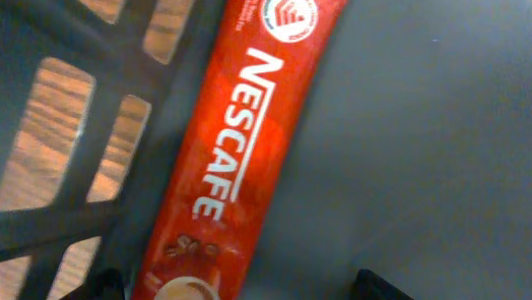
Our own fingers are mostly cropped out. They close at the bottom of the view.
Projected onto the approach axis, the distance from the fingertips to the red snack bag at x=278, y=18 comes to 0.021 metres.
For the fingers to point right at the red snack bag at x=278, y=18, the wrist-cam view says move up.
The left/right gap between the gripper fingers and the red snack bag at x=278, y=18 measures 0.012 metres right.
